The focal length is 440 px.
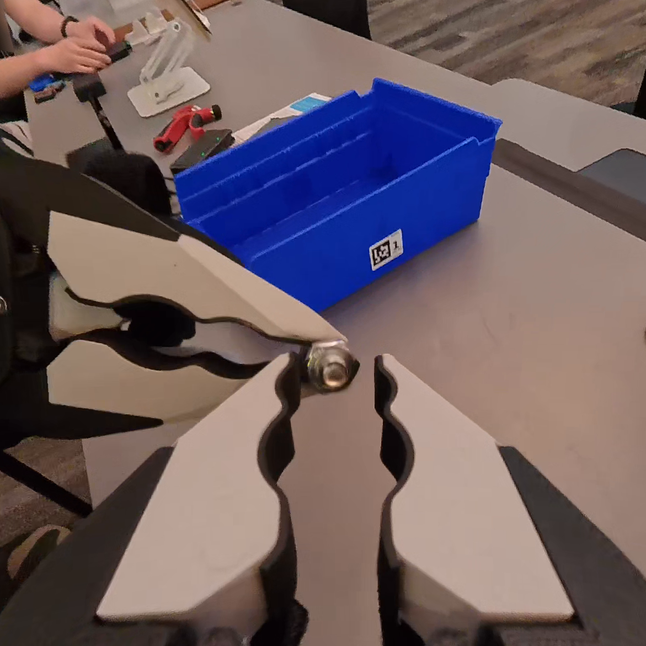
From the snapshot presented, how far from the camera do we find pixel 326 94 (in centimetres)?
93.6

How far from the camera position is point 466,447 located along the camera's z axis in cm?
8.9

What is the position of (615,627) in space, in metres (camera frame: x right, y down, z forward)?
(0.040, 0.042, 0.053)

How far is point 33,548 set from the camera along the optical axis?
1.222 feet

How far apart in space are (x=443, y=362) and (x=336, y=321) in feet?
0.405

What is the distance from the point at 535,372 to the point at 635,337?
0.089 m

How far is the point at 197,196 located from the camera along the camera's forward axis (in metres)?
0.557

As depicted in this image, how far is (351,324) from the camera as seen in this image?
459mm

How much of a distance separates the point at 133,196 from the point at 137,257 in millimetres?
86

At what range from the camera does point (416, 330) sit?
1.421ft

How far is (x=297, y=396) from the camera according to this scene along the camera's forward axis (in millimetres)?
122

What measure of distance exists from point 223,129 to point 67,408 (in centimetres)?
80.5

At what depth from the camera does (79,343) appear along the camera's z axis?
6.19 inches

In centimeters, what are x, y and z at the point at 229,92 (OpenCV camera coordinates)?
(-19.9, -47.5, 107.2)

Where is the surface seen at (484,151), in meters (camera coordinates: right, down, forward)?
(0.159, -0.160, 0.468)

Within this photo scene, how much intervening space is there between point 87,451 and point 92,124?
95.8 centimetres

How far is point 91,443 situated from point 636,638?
46.1 centimetres

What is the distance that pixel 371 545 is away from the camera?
29.2cm
